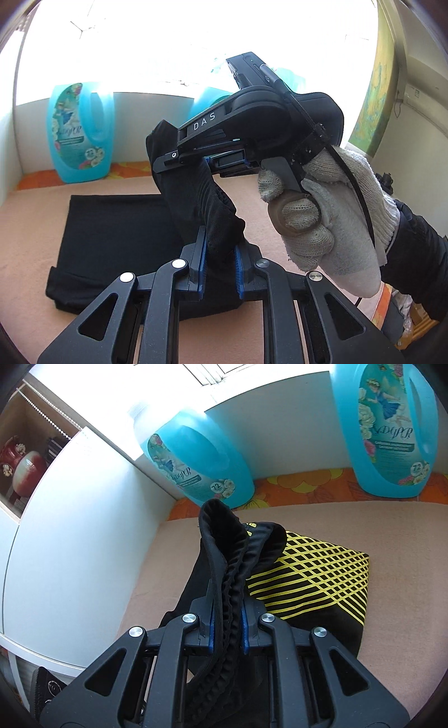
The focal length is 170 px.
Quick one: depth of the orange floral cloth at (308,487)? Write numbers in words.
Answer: eleven inches
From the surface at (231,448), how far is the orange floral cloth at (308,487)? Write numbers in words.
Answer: six inches
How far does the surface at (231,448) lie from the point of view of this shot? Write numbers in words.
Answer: ten inches
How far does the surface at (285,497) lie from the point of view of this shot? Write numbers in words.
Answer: eleven inches
